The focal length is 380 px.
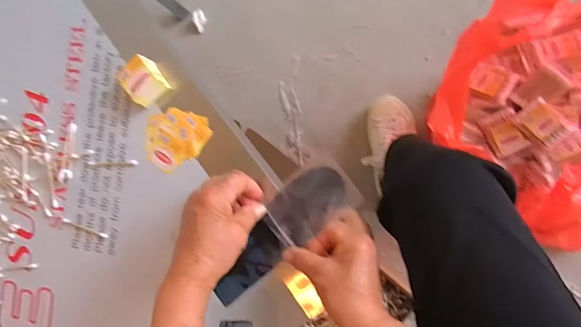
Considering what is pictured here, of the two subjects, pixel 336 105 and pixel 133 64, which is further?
pixel 336 105

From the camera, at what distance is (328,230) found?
0.38m

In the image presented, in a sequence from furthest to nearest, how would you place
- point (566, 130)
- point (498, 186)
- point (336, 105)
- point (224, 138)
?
1. point (336, 105)
2. point (566, 130)
3. point (224, 138)
4. point (498, 186)

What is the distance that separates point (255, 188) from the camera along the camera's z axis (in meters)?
0.40

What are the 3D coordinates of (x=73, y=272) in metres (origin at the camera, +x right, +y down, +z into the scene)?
(-0.275, 0.138, 0.480)

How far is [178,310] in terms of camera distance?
1.038 ft

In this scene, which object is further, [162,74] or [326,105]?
[326,105]

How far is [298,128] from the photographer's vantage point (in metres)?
0.89

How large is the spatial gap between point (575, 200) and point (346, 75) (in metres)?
0.50

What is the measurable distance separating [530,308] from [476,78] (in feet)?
1.44

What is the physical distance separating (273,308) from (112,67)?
360mm

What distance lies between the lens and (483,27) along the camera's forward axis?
46.9 cm

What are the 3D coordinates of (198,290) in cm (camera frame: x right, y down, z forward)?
(-8.0, 11.0, 32.9)

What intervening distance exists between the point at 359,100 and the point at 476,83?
25.1 centimetres

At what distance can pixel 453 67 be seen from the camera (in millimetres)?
515

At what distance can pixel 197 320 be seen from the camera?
1.056 ft

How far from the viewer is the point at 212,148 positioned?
44.0 cm

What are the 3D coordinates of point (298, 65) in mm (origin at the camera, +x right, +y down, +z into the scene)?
(19, -230, 891)

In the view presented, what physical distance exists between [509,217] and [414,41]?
565 millimetres

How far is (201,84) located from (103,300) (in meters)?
0.57

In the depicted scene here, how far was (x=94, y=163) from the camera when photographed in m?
0.48

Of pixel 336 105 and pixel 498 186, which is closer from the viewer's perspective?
pixel 498 186

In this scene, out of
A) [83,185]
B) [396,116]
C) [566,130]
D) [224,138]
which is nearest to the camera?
[224,138]
